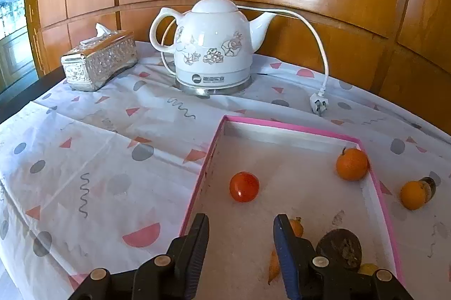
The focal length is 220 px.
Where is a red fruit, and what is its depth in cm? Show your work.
Pixel: (244, 184)
Opposite edges: (244, 171), (244, 202)
Apparent size = 202 − 171 = 31 px
Real size ≈ 2.9 cm
Depth = focal length × real size ÷ apparent size = 220 × 2.9 ÷ 31 = 20.6 cm
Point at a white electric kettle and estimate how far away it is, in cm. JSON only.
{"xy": [215, 42], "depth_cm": 30.8}
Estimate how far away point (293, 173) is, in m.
0.24
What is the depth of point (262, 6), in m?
0.39
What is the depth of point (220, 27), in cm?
30.0
